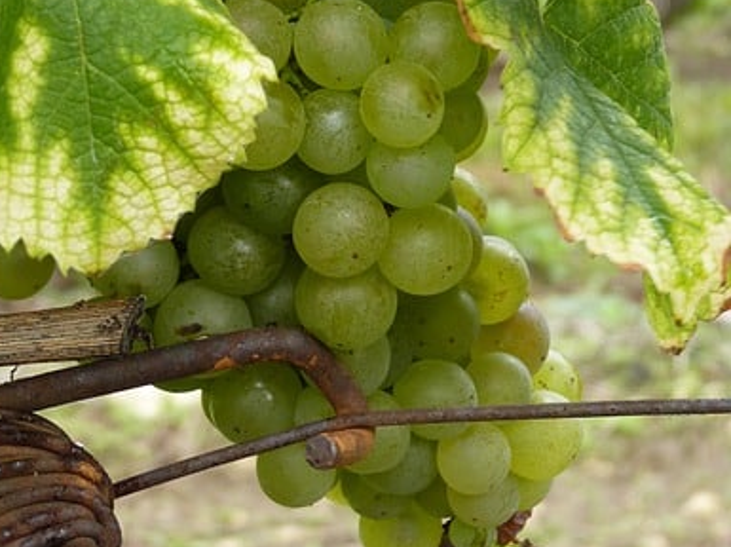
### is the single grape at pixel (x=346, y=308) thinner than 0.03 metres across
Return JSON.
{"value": true}

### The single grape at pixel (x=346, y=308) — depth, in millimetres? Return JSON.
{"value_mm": 382}

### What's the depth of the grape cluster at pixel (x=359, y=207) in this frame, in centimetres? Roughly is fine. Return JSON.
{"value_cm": 38}

